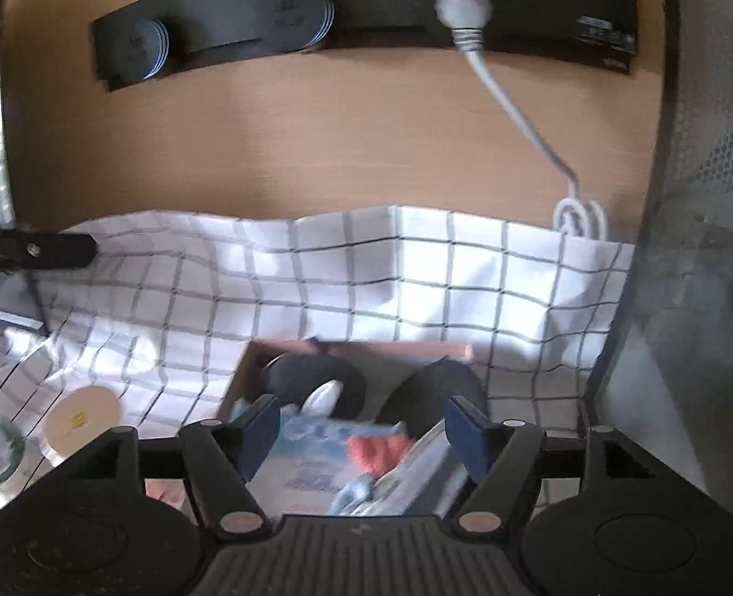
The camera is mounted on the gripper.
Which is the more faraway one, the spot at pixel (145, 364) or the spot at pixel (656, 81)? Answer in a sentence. The more distant is the spot at pixel (145, 364).
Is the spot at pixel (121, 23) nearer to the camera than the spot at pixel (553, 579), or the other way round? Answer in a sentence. I'd say the spot at pixel (553, 579).
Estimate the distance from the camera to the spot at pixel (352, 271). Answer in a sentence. The camera is 36.3 cm from the spot at pixel (352, 271).
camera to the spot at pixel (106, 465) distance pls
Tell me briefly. Looks like 6.7 cm.
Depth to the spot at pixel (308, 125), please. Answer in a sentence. It's about 32.6 cm away.
